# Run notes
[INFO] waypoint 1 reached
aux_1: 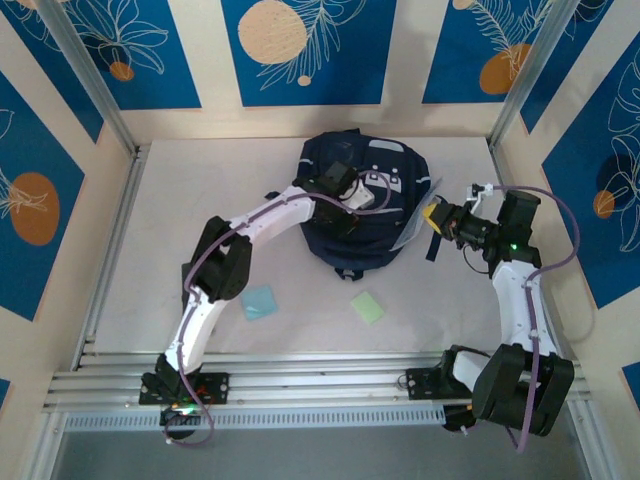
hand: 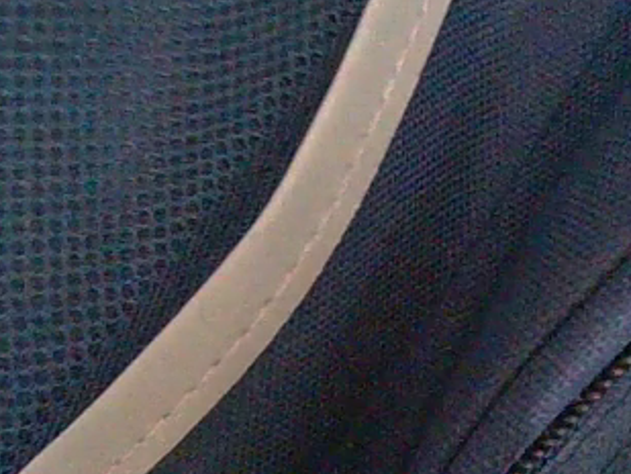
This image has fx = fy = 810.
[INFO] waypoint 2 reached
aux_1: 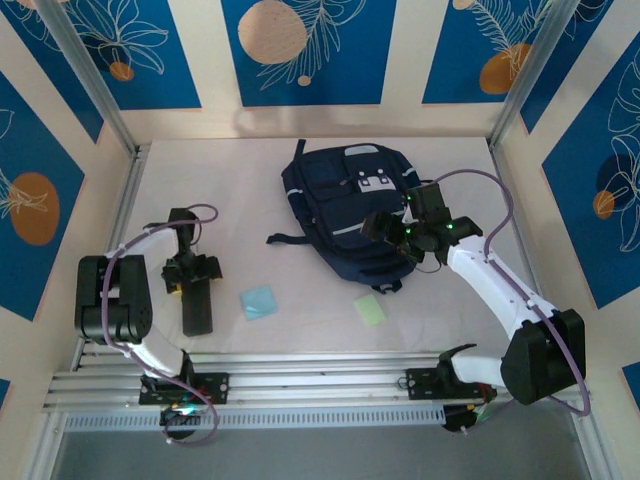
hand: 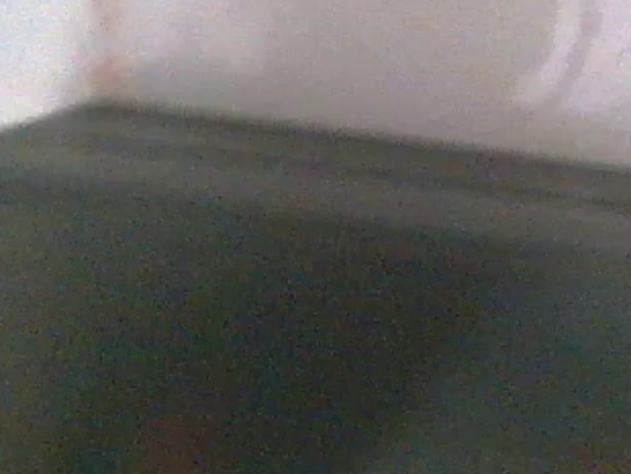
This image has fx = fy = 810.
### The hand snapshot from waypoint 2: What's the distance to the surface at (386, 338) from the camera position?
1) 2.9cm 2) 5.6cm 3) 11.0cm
2) 5.6cm

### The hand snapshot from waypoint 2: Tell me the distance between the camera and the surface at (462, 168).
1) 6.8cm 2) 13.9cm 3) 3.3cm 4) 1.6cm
1) 6.8cm

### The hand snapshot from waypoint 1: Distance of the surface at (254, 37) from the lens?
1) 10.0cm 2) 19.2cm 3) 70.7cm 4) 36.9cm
1) 10.0cm

